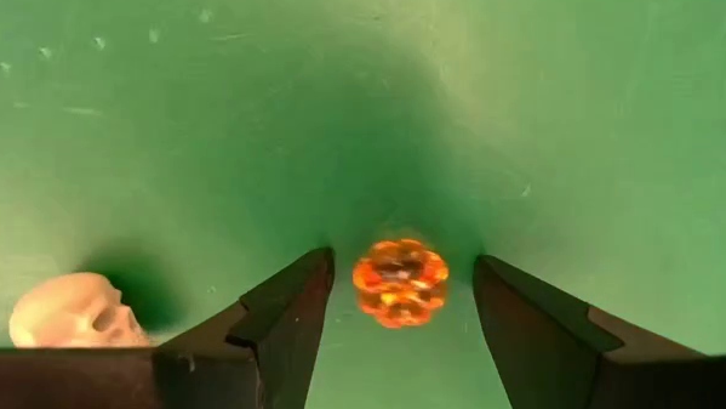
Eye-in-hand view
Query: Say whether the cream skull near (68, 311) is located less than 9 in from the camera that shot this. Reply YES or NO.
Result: YES
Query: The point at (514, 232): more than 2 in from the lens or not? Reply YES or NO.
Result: YES
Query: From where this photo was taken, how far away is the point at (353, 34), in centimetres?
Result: Looks like 8.7 cm.
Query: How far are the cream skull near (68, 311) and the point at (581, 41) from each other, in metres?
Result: Roughly 0.136 m.
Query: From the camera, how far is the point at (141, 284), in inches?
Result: It's roughly 4.0 in from the lens.
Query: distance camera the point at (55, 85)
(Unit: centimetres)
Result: About 8.6 cm.
